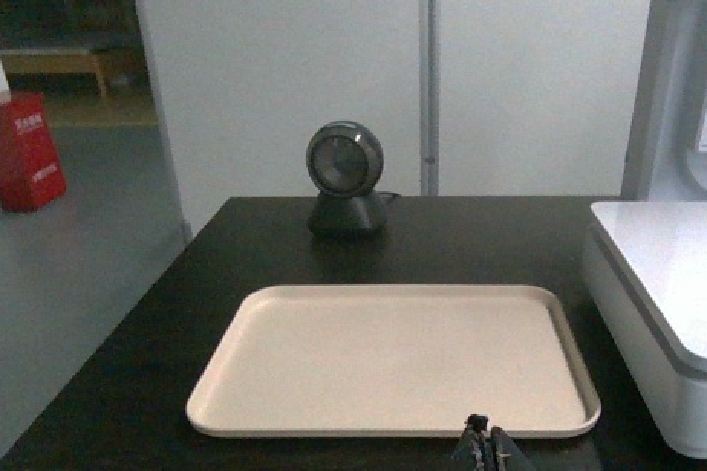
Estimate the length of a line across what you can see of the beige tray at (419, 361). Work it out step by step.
Physical span ≈ 30.4 cm
Endpoints: (210, 360), (584, 362)
Apparent span = sqrt((584 - 210)^2 + (362 - 360)^2) = 374 px
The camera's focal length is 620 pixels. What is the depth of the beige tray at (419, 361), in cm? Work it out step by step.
Depth = focal length * physical span / apparent span = 620 * 30.4 / 374 = 50.4 cm
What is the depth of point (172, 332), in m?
0.560
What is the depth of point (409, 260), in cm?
69.5
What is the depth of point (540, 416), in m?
0.447
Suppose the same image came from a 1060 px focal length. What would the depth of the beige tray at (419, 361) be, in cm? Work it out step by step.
Depth = focal length * physical span / apparent span = 1060 * 30.4 / 374 = 86.2 cm
